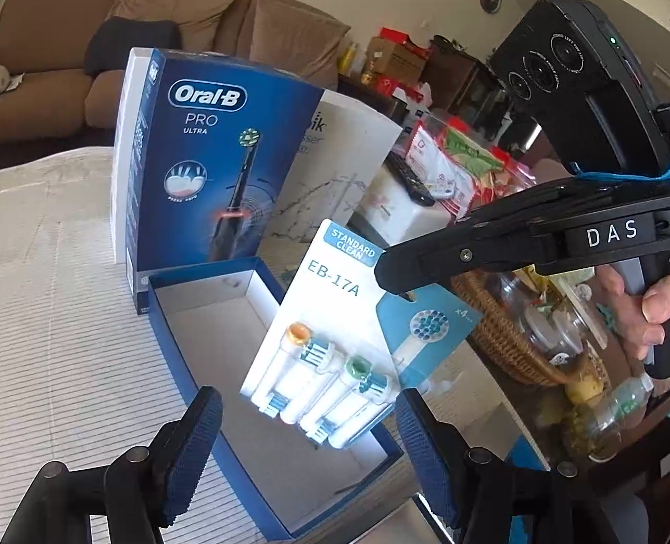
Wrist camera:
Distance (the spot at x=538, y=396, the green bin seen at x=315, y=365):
green bin not visible
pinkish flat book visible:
N
brush-head pack pixel:
x=343, y=338
Distance (the spot at x=550, y=483, the spot at x=221, y=313):
279 millimetres
open blue box pixel:
x=212, y=334
